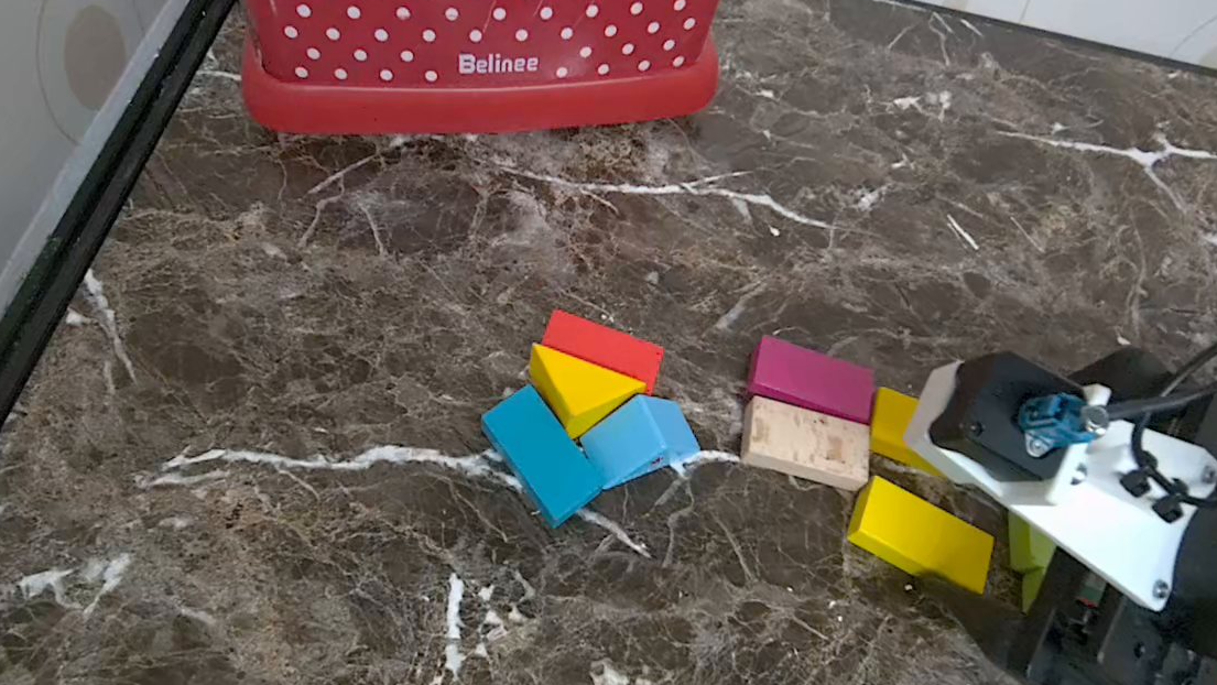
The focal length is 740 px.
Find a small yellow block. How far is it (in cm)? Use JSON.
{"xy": [908, 532], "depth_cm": 34.7}
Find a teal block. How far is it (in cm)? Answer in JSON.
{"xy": [533, 445], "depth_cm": 34.9}
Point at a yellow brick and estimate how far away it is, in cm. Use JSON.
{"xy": [879, 426], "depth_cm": 37.1}
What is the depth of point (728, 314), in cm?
40.8
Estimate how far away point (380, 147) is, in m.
0.436
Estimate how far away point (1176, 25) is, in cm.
55.6
